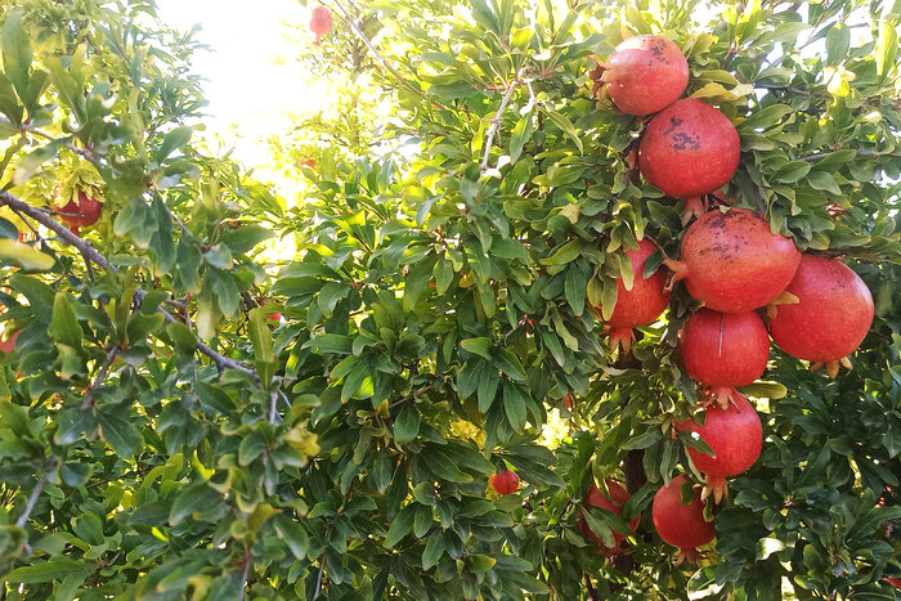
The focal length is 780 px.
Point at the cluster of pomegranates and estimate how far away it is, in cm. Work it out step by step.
Location: (722, 283)
Opposite edges: (668, 40), (711, 538)
Span in the image = √((711 − 668)² + (538 − 40)²) = 500 px
True span ≈ 46.3 cm
Distance = focal length × true span / span in the image = 780 × 46.3 / 500 = 72.2 cm
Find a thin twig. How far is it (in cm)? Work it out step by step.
Location: (497, 124)
Opposite edges: (480, 170), (518, 75)
Span in the image = √((518 − 480)² + (170 − 75)²) = 102 px
True span ≈ 8.6 cm
Distance = focal length × true span / span in the image = 780 × 8.6 / 102 = 65.8 cm
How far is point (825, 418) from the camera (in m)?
0.834
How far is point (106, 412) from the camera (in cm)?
55.7
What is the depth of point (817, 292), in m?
0.723
